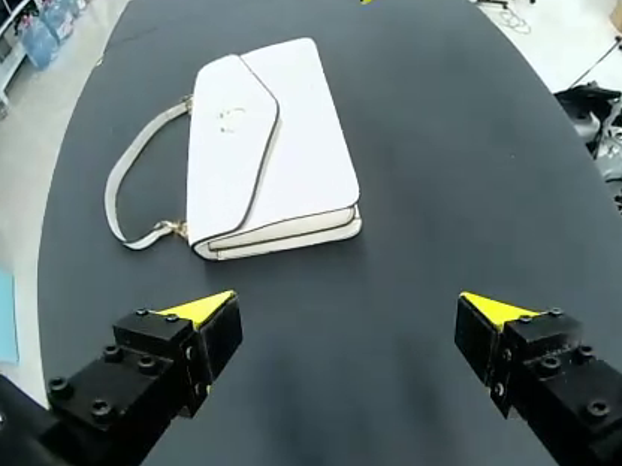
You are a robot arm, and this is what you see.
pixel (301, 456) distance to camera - 20.7 centimeters
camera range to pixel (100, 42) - 194.7 centimeters
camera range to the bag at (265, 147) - 23.8 centimeters
